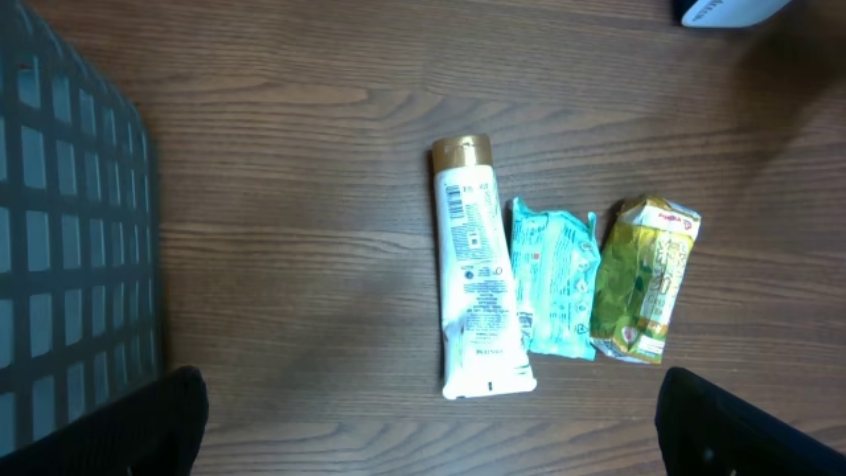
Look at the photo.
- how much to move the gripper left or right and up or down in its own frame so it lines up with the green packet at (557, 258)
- right by 11.2 centimetres, down by 10.3 centimetres
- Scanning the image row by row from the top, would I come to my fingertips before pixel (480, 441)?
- yes
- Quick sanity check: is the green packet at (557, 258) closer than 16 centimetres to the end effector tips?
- no
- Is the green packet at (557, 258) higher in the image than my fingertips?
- yes
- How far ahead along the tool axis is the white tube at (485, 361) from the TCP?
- 19.5 centimetres
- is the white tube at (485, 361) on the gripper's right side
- yes
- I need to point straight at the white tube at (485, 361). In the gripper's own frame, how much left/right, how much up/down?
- right by 4.9 centimetres, down by 16.7 centimetres
